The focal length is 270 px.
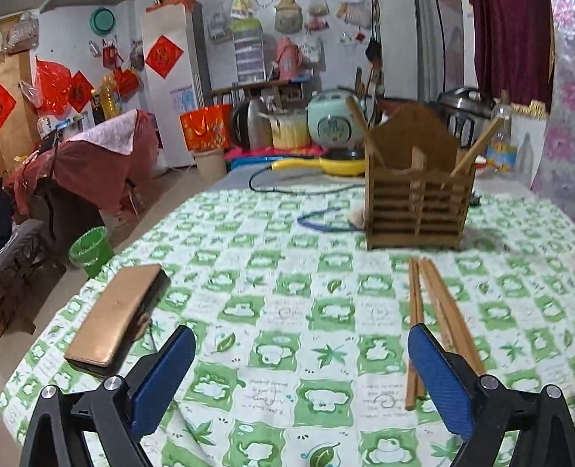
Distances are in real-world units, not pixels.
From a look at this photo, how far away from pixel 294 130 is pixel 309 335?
0.876 meters

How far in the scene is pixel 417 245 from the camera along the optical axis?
34.1cm

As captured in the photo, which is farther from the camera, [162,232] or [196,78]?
[196,78]

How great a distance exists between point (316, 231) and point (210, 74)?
2.546m

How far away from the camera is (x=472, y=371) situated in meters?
0.063

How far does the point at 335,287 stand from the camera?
0.955ft

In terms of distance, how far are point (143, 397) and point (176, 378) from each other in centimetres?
2.5

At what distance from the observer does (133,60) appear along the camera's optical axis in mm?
2010

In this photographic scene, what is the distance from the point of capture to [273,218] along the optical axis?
46.7 cm

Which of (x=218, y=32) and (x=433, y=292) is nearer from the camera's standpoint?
(x=433, y=292)

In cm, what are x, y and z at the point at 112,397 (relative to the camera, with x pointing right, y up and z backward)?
(-5.3, -4.7, -5.4)

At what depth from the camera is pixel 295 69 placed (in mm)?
1827

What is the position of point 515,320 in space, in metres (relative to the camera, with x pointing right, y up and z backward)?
(0.247, -0.090, -0.196)

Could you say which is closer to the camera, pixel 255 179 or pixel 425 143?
pixel 425 143

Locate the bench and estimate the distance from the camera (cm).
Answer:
(258, 296), 29.0 cm

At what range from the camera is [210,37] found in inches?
77.35

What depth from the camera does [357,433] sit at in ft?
0.469

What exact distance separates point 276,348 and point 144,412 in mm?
175
